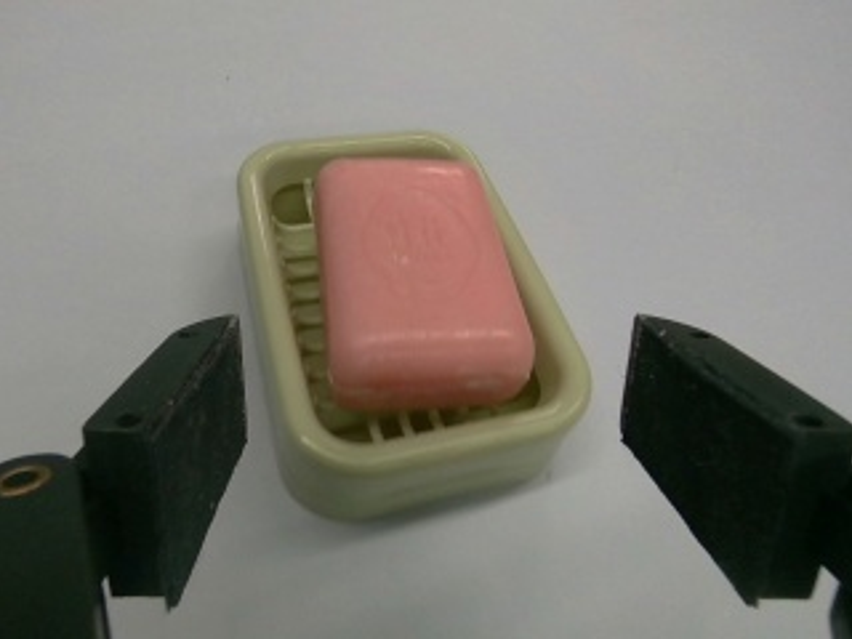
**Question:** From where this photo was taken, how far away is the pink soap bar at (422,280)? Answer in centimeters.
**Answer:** 15.2 centimeters or so.

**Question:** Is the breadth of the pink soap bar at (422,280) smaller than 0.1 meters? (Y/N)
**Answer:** Y

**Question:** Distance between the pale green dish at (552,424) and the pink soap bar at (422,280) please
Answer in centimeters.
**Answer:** approx 5.0 centimeters

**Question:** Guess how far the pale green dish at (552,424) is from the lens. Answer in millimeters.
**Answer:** Approximately 147 millimeters.

